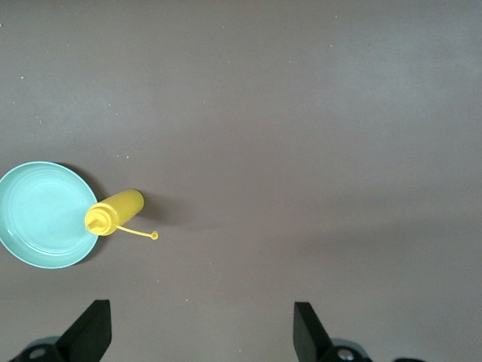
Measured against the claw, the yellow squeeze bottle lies left.
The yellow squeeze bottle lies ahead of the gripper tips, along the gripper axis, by 264 mm.
